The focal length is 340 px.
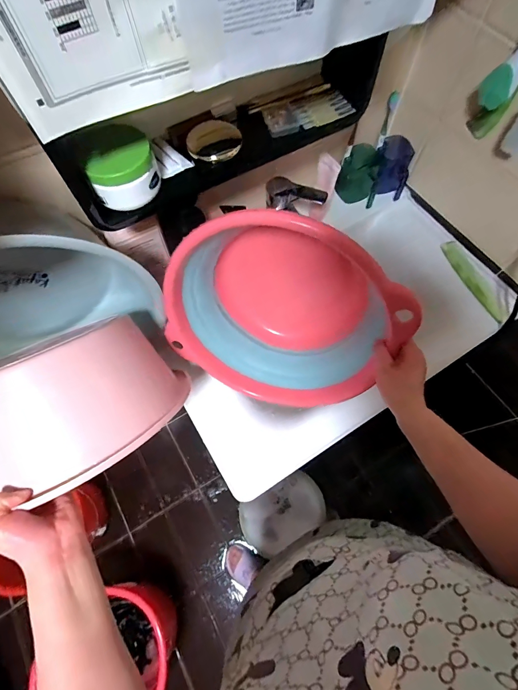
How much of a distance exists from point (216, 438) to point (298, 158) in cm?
65.6

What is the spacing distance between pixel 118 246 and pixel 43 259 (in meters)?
0.147

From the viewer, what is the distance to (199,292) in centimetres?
58.7

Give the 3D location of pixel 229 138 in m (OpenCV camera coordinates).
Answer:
(-0.042, -0.294, 0.484)

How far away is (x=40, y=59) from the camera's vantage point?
0.269 meters

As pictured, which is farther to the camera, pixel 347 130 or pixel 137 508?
pixel 137 508

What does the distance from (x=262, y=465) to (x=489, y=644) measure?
1.335ft

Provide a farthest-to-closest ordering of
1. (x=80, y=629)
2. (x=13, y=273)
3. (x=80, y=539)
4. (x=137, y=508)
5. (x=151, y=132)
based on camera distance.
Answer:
(x=137, y=508), (x=13, y=273), (x=151, y=132), (x=80, y=539), (x=80, y=629)

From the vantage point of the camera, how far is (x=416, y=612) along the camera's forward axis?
0.268 metres

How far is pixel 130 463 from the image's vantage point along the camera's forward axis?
1.437 m

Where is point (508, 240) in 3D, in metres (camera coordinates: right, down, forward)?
(0.510, -0.214, 0.693)

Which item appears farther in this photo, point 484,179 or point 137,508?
point 137,508

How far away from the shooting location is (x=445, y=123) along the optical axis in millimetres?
679

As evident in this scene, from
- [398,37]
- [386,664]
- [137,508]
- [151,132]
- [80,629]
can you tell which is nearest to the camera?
[386,664]

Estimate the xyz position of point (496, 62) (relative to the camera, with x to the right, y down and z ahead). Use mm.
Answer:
(394, -469, 562)

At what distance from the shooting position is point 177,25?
296mm

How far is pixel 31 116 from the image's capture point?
29.3 centimetres

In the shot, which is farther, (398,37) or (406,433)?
(398,37)

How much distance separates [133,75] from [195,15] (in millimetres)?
74

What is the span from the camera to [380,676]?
0.802 ft

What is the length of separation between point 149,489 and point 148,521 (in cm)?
12.0

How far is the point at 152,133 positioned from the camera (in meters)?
0.497
